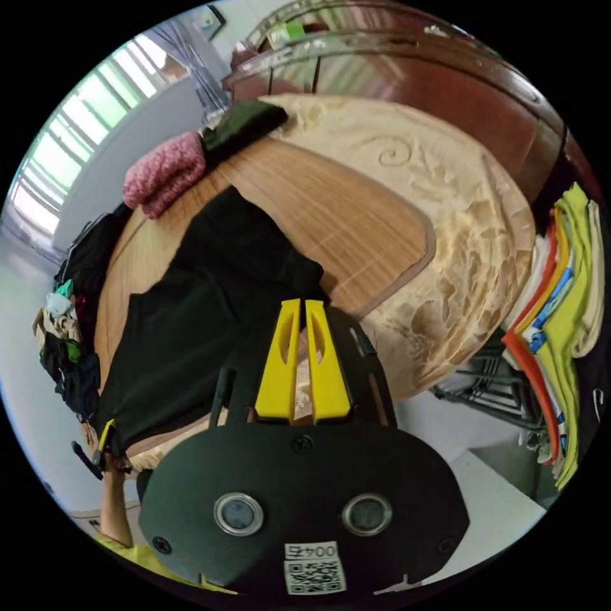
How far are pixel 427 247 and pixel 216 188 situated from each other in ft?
1.749

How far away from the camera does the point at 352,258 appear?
0.757 ft

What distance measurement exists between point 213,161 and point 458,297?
736 mm

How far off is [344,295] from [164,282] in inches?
13.91

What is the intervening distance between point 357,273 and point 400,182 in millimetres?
193

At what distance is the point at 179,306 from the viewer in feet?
0.935

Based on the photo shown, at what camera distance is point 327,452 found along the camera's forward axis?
4.3 cm

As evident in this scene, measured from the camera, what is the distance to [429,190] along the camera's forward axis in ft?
0.684

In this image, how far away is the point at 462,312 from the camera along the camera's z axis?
0.194 meters

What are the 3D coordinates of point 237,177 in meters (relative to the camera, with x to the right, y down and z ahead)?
(-0.183, -0.366, 0.390)

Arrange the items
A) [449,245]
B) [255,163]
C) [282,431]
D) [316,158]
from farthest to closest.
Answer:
1. [255,163]
2. [316,158]
3. [449,245]
4. [282,431]

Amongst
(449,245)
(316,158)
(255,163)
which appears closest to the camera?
(449,245)

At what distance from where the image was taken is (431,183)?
20.7cm

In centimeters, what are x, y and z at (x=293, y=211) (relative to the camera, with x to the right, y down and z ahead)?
(-1.8, -17.4, 28.7)

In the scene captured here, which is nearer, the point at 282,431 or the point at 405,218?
the point at 282,431

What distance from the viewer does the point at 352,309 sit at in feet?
0.702

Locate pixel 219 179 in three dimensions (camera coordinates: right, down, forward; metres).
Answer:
(-0.251, -0.392, 0.416)

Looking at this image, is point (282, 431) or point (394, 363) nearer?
point (282, 431)

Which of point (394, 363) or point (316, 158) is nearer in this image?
point (394, 363)

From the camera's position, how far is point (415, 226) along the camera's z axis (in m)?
0.212

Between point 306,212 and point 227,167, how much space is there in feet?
1.353

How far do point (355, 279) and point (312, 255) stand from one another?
2.83 inches

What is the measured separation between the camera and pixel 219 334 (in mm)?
249
